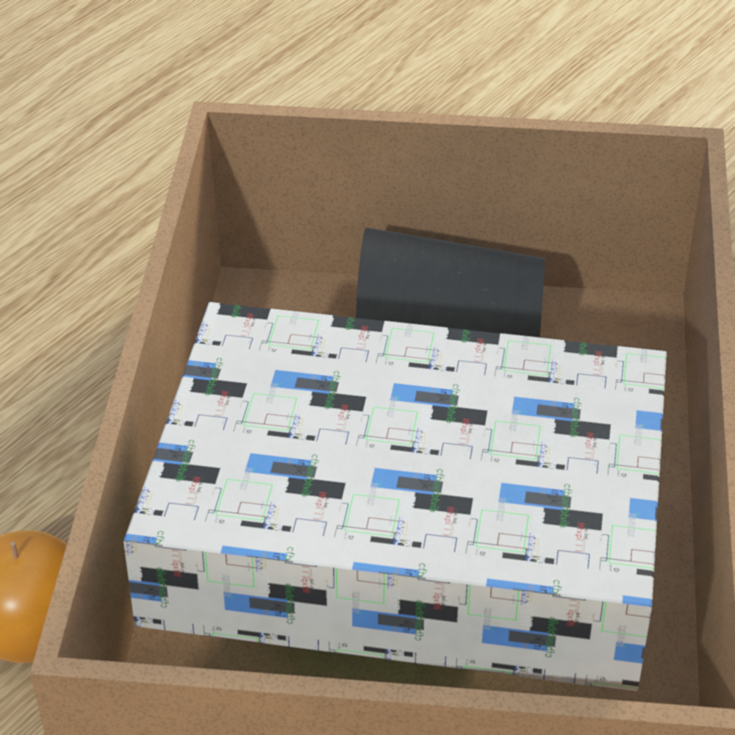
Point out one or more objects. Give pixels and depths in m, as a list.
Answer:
- cup (448,284): 0.980 m

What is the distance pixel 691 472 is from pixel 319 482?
0.890 ft

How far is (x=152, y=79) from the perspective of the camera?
1.241 m

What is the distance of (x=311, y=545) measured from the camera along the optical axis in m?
0.749

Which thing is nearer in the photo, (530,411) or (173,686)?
(173,686)

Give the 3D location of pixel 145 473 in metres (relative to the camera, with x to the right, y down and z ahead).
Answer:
(-0.112, 0.054, 0.900)

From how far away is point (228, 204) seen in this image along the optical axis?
41.65 inches

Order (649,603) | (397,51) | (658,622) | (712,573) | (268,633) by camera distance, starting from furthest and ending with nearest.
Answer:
(397,51) > (658,622) > (712,573) > (268,633) > (649,603)

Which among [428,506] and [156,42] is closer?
[428,506]

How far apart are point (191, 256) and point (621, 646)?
0.366 m

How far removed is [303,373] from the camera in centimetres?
83.0

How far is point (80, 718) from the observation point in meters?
0.754

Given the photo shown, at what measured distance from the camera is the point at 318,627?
769 millimetres

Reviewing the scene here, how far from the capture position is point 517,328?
0.985m

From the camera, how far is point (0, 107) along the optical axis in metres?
1.218

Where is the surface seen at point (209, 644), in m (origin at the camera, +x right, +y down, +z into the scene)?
(-0.079, 0.138, 0.889)

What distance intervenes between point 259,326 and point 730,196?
16.33 inches

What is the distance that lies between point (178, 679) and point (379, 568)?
95 mm
